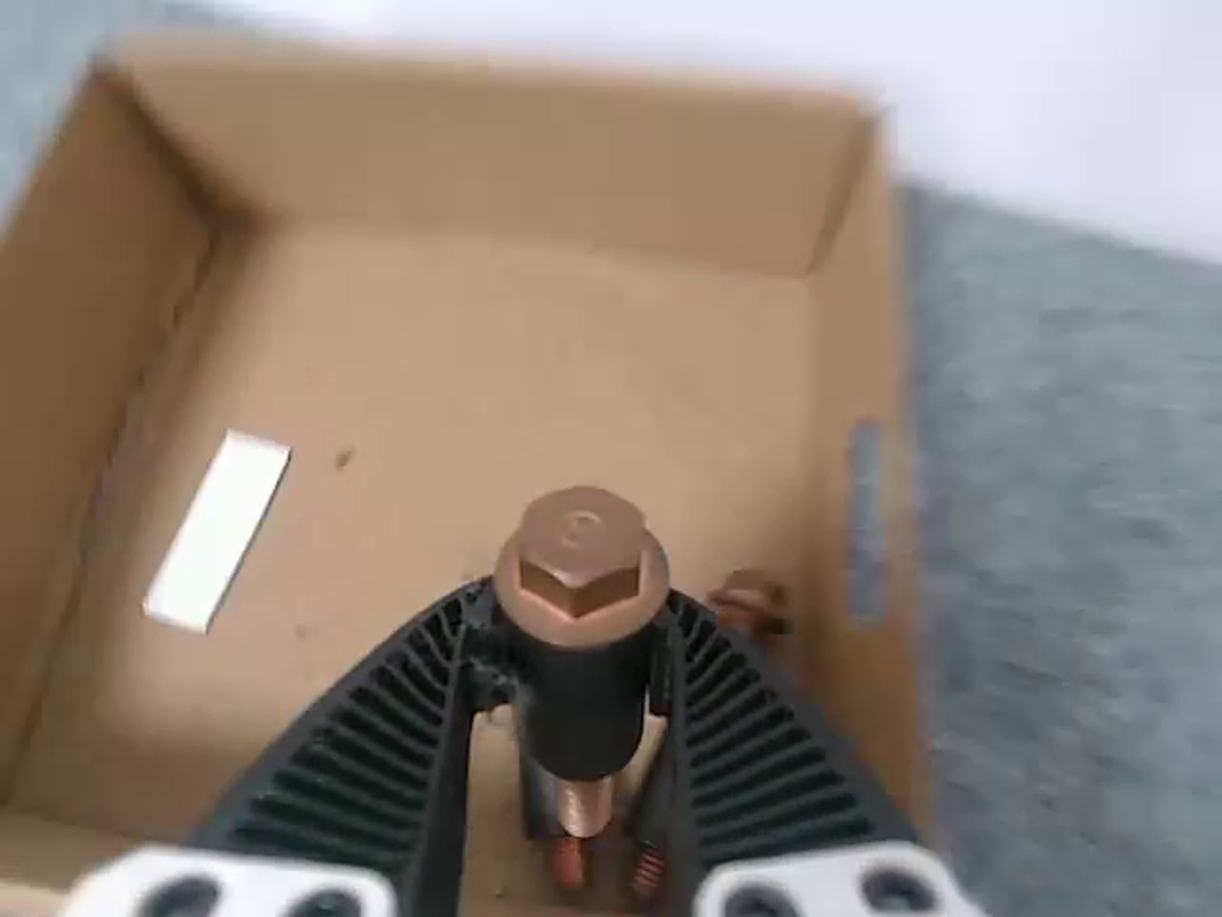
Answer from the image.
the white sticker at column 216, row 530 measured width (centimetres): 1.9
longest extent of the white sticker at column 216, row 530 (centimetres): 5.2
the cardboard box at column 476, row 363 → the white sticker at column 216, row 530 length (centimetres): 8.2
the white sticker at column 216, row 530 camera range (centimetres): 22.7
